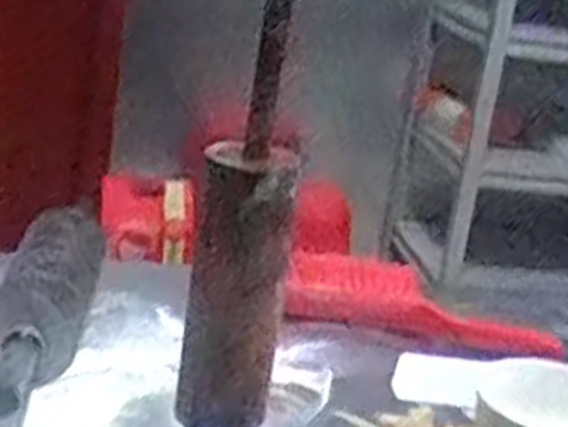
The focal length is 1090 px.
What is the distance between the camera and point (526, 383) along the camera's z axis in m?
0.98

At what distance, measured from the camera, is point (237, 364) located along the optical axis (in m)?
0.92

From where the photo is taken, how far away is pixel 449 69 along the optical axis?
2.86 metres

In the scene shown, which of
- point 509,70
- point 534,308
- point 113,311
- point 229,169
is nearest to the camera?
point 229,169

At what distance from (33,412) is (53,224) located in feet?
1.01

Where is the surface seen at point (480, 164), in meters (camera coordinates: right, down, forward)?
(0.488, -0.121, 2.725)

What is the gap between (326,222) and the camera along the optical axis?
2.76m

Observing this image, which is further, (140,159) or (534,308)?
(140,159)

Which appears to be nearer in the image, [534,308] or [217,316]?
[217,316]

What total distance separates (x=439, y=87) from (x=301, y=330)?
182.1 centimetres

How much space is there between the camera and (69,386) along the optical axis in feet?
3.12

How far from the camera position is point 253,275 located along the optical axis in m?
0.89

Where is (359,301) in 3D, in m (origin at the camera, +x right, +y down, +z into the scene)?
(0.083, 0.097, 1.208)

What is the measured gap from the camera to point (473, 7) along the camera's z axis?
8.823 ft

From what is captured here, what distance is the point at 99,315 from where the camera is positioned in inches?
43.55

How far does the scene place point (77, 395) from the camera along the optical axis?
944 millimetres

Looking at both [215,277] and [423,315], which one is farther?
[423,315]

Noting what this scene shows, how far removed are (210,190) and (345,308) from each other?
35.3 centimetres

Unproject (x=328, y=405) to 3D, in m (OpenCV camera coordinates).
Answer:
(0.041, 0.180, 1.019)

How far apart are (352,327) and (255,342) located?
0.33 meters

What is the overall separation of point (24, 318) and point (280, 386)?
254 millimetres

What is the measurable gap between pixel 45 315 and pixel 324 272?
14.71 inches

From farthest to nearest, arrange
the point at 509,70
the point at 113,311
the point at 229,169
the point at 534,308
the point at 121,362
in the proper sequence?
the point at 509,70, the point at 534,308, the point at 113,311, the point at 121,362, the point at 229,169
